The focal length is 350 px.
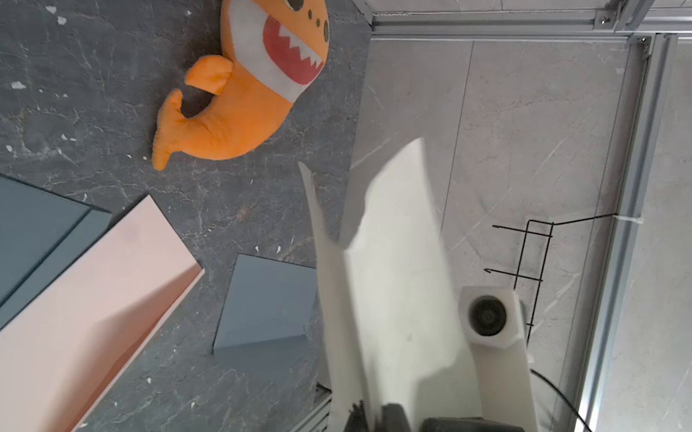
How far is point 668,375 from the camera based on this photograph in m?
0.509

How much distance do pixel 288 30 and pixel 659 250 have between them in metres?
0.619

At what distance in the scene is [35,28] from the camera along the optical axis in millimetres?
256

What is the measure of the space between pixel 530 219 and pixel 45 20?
65.3cm

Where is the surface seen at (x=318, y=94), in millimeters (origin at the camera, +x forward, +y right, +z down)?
(554, -40, -174)

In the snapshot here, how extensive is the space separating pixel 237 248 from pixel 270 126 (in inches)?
6.08

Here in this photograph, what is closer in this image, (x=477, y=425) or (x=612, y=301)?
(x=477, y=425)

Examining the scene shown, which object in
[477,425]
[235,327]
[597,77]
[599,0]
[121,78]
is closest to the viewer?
[477,425]

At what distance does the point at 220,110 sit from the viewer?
0.357m

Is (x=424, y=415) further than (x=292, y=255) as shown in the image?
No

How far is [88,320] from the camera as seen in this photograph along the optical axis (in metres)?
0.310

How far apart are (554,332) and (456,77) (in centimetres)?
47.8

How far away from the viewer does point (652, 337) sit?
0.521 meters

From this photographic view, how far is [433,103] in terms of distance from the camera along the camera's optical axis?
0.702m

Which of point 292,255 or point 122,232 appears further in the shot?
point 292,255

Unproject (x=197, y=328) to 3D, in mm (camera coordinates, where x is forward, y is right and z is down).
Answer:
(418, -168, 122)

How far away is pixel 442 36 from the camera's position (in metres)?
0.682

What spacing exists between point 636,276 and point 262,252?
1.932ft

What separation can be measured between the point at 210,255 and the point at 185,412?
0.175 metres

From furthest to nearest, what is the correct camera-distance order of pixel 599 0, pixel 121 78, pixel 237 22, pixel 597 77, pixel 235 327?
1. pixel 597 77
2. pixel 599 0
3. pixel 235 327
4. pixel 237 22
5. pixel 121 78

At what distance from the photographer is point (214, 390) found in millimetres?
457

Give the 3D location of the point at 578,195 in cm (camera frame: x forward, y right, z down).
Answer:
(57.9, 40.2, -3.2)

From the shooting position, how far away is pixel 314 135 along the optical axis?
0.565 meters
